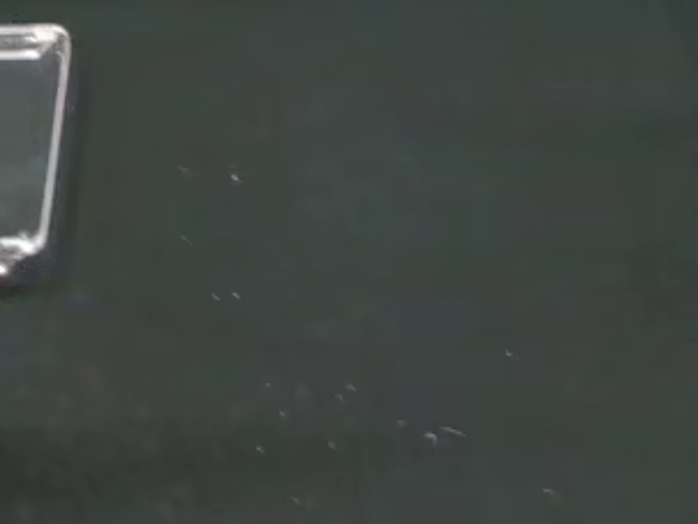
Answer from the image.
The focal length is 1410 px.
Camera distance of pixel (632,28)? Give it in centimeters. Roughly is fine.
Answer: roughly 47 cm
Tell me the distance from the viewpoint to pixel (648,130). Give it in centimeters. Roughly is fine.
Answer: roughly 44 cm
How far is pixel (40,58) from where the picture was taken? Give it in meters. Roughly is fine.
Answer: roughly 0.46 m
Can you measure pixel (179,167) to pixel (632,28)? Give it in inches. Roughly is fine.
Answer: roughly 6 in
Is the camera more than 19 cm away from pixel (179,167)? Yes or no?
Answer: yes
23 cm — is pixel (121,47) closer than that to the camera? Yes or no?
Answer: no
